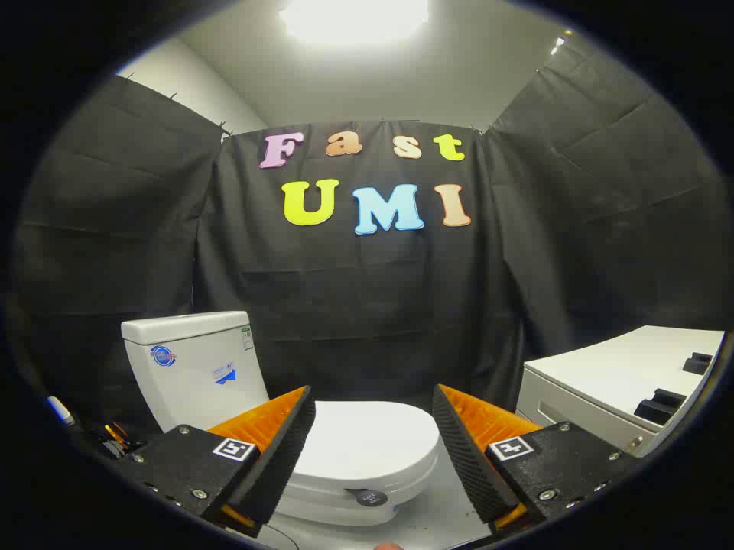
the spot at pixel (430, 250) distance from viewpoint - 118 centimetres
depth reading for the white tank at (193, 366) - 34 centimetres
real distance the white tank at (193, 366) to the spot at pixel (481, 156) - 172 centimetres
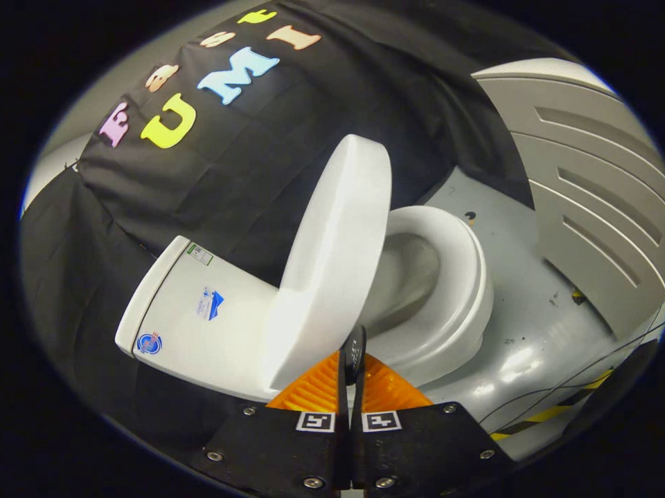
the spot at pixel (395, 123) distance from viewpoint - 84 centimetres
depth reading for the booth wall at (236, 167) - 85 centimetres
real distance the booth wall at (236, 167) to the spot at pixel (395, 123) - 72 centimetres
